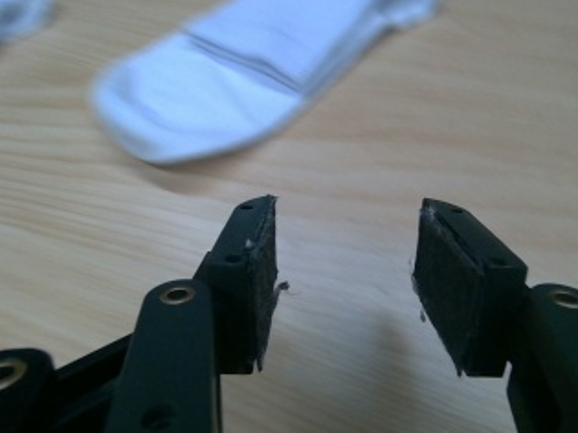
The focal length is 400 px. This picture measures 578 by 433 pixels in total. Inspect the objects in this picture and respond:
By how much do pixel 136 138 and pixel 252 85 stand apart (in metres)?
0.056

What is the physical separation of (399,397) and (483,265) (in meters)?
0.057

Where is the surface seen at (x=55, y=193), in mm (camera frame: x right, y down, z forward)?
(-88, -9, 156)

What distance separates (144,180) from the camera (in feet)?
0.514

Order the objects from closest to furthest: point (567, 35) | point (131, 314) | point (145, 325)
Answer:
point (145, 325)
point (131, 314)
point (567, 35)

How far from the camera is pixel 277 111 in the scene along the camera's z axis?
0.169m

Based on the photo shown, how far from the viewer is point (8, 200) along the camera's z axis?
0.509 ft

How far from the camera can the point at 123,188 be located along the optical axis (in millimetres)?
155

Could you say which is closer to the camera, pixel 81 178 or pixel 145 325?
pixel 145 325

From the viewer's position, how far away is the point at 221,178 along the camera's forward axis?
0.508ft

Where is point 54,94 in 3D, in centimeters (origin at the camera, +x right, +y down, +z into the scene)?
(-10.7, -5.6, 18.8)

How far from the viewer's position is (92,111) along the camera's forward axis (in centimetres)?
18.1

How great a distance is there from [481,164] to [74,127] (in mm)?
169

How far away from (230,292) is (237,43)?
5.69 inches

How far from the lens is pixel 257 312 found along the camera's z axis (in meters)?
0.079

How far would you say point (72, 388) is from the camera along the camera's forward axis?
2.48 inches

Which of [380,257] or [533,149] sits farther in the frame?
[533,149]

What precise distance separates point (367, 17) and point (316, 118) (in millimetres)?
64

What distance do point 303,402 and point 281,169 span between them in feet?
0.275

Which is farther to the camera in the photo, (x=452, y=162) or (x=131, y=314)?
(x=452, y=162)

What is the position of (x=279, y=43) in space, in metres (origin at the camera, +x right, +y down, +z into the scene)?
(-0.004, -0.078, 0.180)

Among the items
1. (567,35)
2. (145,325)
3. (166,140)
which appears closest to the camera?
(145,325)

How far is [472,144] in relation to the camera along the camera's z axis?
0.157 m
